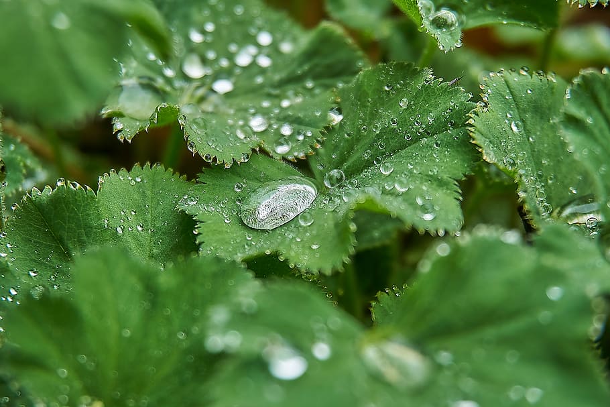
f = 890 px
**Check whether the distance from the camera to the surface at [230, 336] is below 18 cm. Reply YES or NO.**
YES

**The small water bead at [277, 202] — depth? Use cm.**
about 12.9 cm

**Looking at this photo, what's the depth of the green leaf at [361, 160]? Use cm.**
about 13.4 cm

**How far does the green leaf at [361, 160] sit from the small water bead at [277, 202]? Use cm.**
about 1.5 cm

